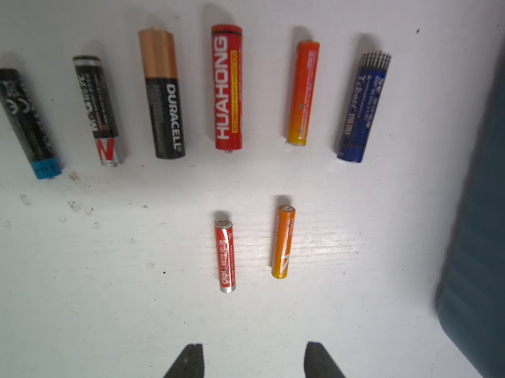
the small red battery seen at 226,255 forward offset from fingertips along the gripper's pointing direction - 5.5cm.
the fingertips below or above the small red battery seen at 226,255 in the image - Below.
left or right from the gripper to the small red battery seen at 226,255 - Left.
